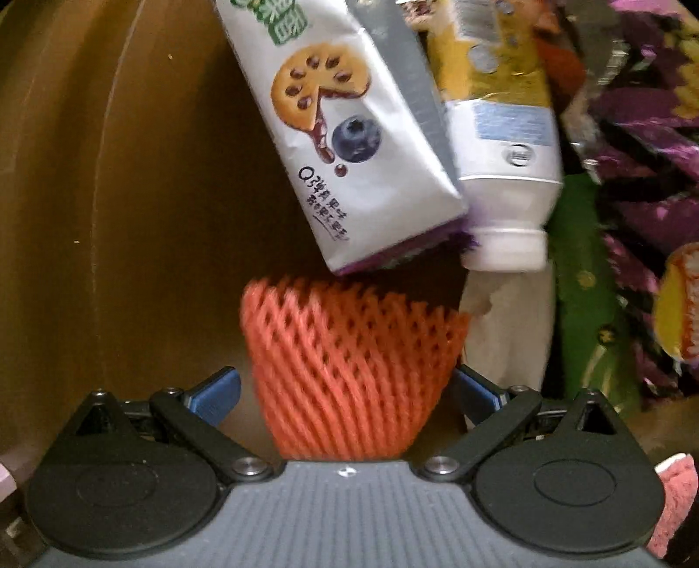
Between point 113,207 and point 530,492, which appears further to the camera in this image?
point 113,207

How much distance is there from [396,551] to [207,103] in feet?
0.674

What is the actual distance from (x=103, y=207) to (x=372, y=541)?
20.5cm

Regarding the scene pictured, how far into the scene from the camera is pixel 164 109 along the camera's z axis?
0.146 m

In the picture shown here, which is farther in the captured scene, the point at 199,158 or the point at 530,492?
the point at 199,158

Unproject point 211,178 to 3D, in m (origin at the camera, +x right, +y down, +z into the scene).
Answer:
(-0.076, -0.060, 0.158)

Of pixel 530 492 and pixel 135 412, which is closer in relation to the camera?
pixel 530 492

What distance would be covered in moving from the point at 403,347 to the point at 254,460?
0.251 feet

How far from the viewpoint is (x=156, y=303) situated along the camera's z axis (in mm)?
159

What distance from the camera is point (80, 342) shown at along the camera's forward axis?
157 millimetres

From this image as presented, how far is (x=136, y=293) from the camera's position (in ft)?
0.512

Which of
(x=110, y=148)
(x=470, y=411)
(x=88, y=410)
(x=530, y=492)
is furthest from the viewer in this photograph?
(x=110, y=148)

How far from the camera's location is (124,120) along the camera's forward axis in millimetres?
141

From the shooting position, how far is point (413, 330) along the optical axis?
0.126m

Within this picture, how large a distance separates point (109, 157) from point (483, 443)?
224 millimetres

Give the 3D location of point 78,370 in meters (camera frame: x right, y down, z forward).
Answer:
(-0.189, 0.056, 0.161)

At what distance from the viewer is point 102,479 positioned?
4.1 centimetres

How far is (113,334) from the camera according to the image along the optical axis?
15.7 centimetres

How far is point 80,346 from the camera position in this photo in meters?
0.158

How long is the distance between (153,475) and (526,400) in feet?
0.326

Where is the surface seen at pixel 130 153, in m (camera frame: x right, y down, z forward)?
(-0.128, -0.078, 0.144)

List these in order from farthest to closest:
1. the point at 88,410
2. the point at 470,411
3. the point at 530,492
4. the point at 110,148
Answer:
the point at 110,148 → the point at 470,411 → the point at 88,410 → the point at 530,492

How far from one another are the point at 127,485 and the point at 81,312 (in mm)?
173
